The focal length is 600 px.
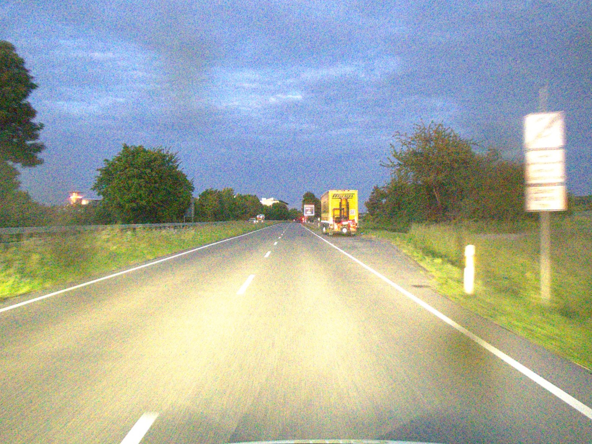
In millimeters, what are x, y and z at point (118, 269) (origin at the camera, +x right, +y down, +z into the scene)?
(-5230, 1351, 17783)

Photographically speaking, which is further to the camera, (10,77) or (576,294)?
(10,77)

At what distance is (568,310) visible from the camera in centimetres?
1082

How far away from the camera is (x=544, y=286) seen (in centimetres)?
1096

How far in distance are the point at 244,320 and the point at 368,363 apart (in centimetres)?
318

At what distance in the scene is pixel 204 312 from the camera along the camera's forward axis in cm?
990

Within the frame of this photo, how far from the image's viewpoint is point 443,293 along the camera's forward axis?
502 inches

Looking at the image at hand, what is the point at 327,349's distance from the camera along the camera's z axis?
7.14 meters

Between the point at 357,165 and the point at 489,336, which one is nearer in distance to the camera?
the point at 489,336

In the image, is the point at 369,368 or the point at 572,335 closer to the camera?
the point at 369,368

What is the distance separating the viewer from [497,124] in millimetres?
10911

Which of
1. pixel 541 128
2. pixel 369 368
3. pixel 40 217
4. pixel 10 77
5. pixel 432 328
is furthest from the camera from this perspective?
pixel 40 217

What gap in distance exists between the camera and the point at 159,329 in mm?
8402

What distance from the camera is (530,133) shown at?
1077 centimetres

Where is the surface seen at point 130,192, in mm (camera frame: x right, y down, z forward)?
(-21211, -3641, 77096)

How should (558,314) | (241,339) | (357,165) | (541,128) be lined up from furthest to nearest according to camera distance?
(357,165) → (541,128) → (558,314) → (241,339)

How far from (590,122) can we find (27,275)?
11.7 m

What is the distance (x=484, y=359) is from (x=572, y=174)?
177 inches

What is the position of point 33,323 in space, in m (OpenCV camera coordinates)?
(-3.77, 1.39, 8.70)

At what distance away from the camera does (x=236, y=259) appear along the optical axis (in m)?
22.7

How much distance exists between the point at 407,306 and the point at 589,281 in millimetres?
3597

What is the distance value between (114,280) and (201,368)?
9052 mm

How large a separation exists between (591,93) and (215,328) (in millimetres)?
7435
